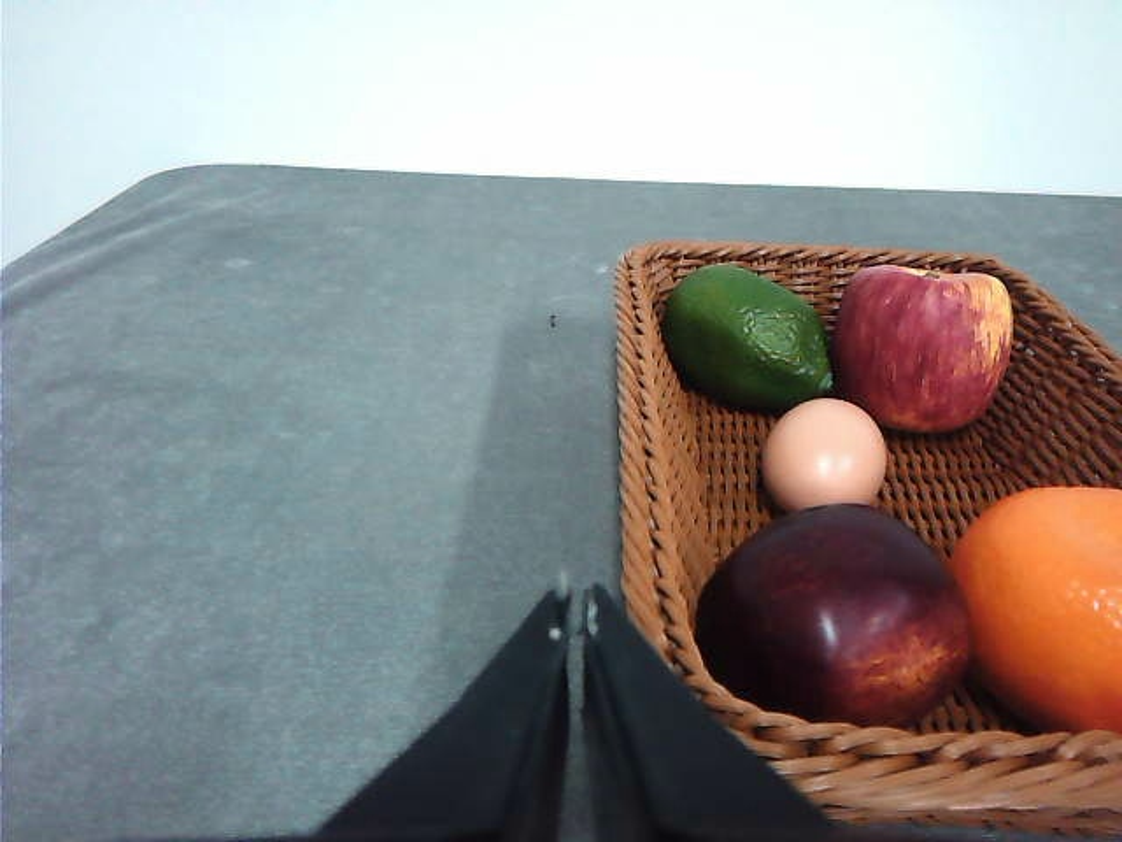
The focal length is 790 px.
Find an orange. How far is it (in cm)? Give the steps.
Pixel: (1047, 604)
Endpoints: (1036, 488), (1036, 721)
Span in pixels = 721 − 488 = 233 px
Physical span ≈ 6.6 cm
Depth = focal length × physical span ÷ span in pixels = 790 × 6.6 ÷ 233 = 22.4 cm
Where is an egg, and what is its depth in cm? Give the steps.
Pixel: (824, 453)
Endpoints: (762, 458), (886, 448)
Span in pixels = √((886 − 762)² + (458 − 448)²) = 124 px
Physical span ≈ 4.4 cm
Depth = focal length × physical span ÷ span in pixels = 790 × 4.4 ÷ 124 = 28.0 cm
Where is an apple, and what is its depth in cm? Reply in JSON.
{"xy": [923, 348], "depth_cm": 31.9}
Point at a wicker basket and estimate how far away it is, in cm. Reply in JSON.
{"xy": [653, 527], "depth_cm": 22.1}
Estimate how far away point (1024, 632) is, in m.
0.206
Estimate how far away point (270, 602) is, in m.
0.278
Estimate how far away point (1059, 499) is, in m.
0.231
